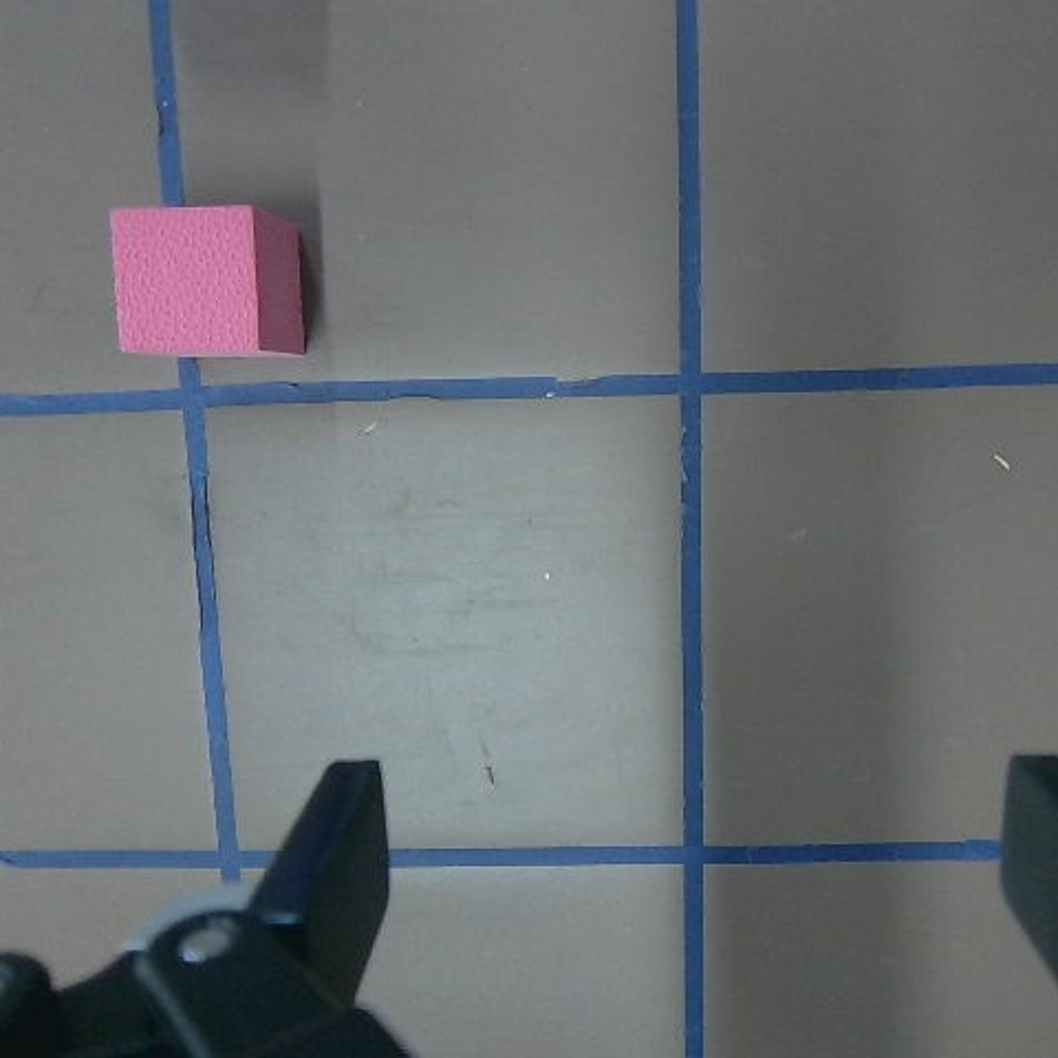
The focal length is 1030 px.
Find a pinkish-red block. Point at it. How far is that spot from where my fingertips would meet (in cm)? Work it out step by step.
Where the fingertips would meet: at (694, 776), depth ≈ 15.9 cm
Pinkish-red block: at (208, 274), depth ≈ 43.0 cm
Ahead = object depth − fingertip depth = 43.0 − 15.9 = 27.1 cm
Right of the fingertips ≈ -18.3 cm
Down from the fingertips ≈ -14.4 cm
Total distance = √(ahead² + right² + down²) = √(27.1² + (-18.3)² + (-14.4)²) = 35.7 cm
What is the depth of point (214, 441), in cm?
50.0
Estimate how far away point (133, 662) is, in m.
0.518
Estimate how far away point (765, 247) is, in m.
0.480
